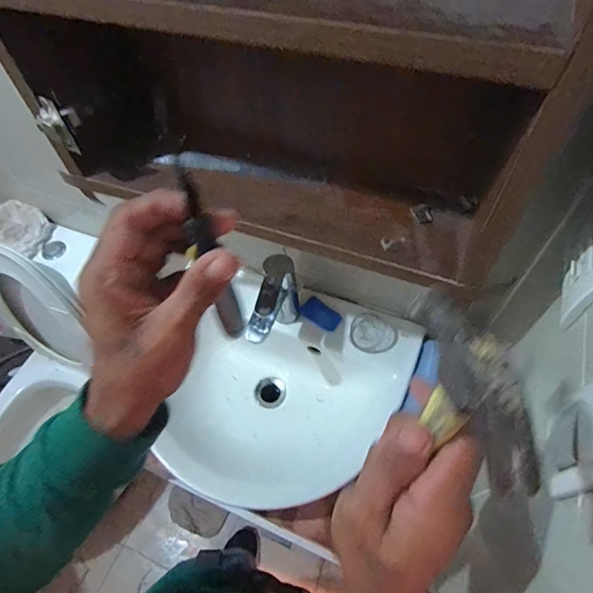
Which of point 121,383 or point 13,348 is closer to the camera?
point 121,383

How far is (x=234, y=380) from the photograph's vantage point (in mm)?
801

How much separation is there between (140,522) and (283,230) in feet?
3.973

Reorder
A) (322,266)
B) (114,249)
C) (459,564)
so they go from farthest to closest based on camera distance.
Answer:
1. (322,266)
2. (459,564)
3. (114,249)

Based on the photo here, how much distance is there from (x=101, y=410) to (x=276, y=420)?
1.798 ft

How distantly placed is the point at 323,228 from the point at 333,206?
30 millimetres

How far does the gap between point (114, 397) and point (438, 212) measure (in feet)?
1.211

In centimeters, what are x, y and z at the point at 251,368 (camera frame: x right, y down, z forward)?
(-9.0, 14.6, 80.6)

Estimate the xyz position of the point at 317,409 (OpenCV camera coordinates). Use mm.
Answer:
(40, 216, 765)

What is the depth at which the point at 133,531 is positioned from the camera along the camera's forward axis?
1.225 metres

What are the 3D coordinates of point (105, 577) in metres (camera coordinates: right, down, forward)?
(-0.559, 0.822, 1.158)

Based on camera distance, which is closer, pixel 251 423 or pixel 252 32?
pixel 252 32

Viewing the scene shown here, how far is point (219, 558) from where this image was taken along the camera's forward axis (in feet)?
1.999

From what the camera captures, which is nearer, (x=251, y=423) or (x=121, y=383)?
(x=121, y=383)

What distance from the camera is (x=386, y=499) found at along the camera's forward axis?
236 millimetres

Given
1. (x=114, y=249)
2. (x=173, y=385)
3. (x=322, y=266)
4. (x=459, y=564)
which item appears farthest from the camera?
(x=322, y=266)

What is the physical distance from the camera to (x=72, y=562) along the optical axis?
1142 mm

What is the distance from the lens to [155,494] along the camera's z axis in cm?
127.7

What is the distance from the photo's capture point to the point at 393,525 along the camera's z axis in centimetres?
23.0

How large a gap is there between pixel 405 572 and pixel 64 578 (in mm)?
1322

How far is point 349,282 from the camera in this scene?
74.8 centimetres

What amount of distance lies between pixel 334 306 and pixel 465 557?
44.2cm

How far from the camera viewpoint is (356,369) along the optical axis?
758 millimetres
